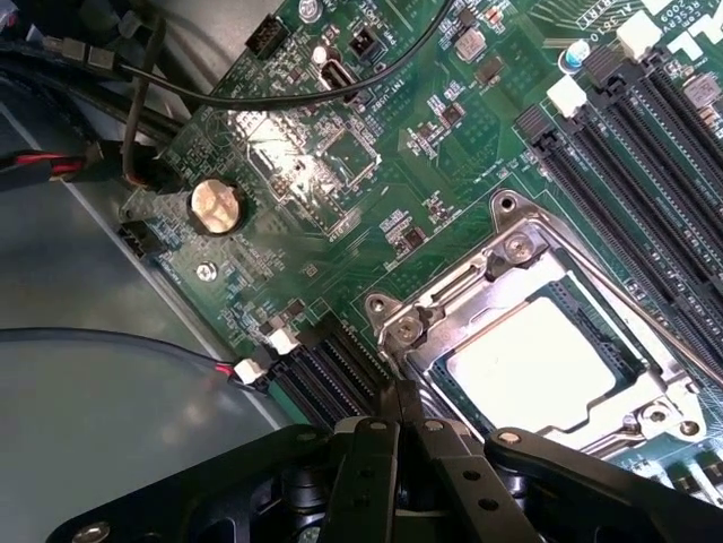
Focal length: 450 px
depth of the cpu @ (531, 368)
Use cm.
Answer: 14.7 cm
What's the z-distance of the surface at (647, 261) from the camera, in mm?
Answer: 133 mm
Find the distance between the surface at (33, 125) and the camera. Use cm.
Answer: 17.9 cm
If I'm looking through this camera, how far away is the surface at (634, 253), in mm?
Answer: 134 mm
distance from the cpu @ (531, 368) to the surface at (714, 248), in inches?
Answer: 2.5 in
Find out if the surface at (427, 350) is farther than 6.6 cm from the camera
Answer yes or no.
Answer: yes
